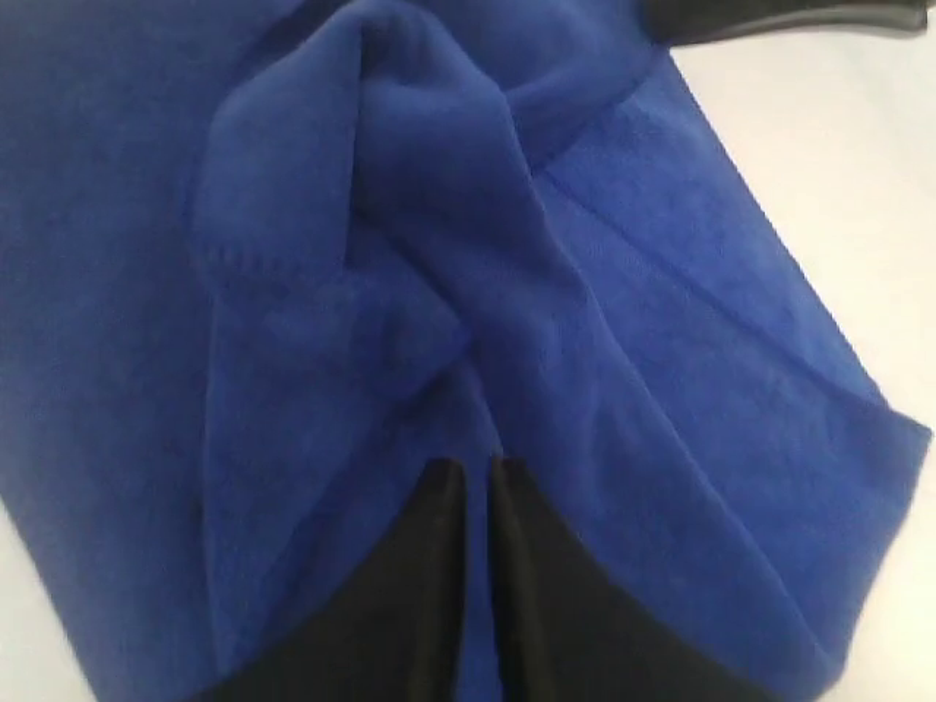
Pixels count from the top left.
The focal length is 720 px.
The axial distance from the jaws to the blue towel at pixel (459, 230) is 0.13 m.
